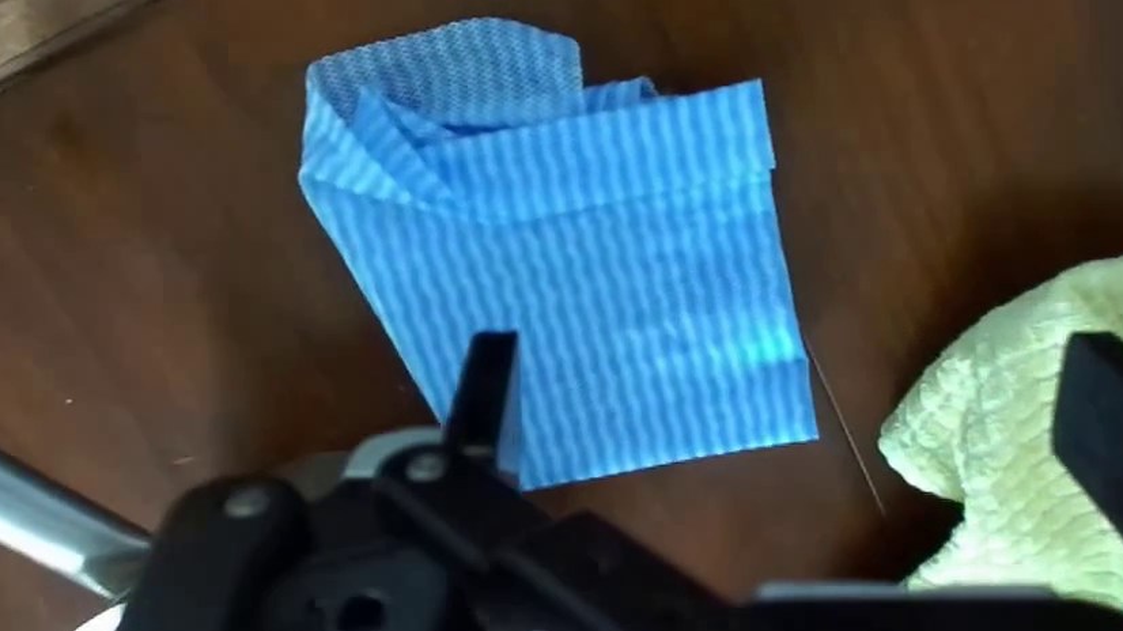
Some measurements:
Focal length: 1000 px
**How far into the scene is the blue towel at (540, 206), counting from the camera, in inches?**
12.7 inches

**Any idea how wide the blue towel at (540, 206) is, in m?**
0.142 metres

